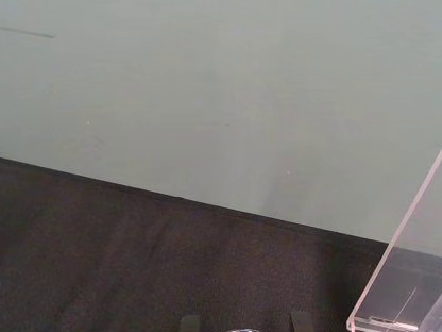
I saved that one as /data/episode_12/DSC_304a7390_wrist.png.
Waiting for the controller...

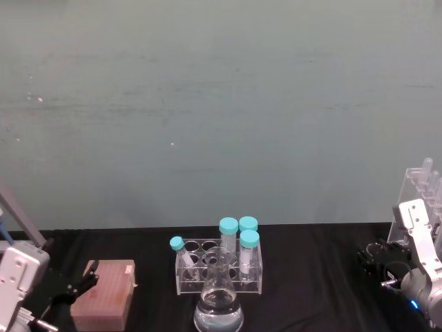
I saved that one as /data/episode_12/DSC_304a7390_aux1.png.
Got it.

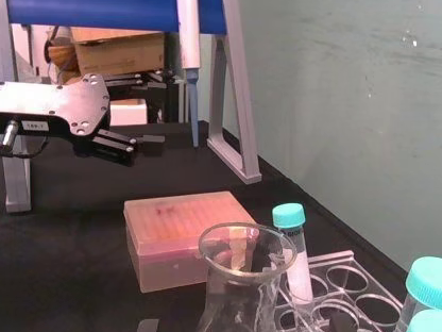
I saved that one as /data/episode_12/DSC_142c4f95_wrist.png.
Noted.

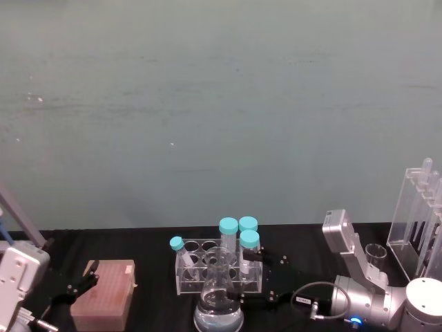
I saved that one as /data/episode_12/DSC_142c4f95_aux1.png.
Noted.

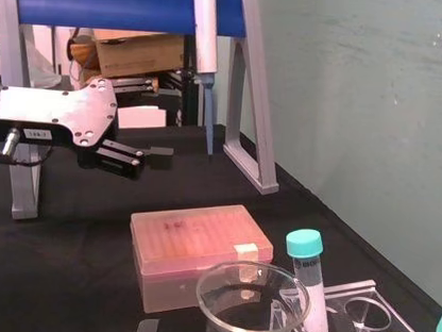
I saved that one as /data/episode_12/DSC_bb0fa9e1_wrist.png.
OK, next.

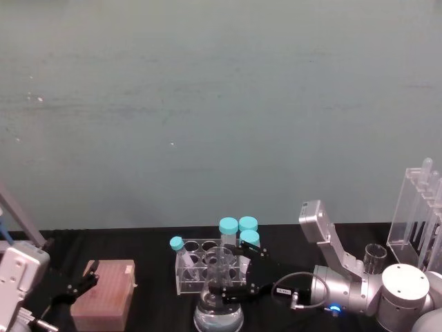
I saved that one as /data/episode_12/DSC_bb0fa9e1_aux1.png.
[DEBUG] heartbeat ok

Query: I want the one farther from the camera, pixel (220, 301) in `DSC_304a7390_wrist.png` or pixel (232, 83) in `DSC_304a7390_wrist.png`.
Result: Probably pixel (232, 83) in `DSC_304a7390_wrist.png`.
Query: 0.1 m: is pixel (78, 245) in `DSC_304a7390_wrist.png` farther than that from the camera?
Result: yes
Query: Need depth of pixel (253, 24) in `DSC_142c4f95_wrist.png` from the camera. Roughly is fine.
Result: Around 1.24 m.
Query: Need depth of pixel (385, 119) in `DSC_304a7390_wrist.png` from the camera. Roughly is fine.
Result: About 0.51 m.
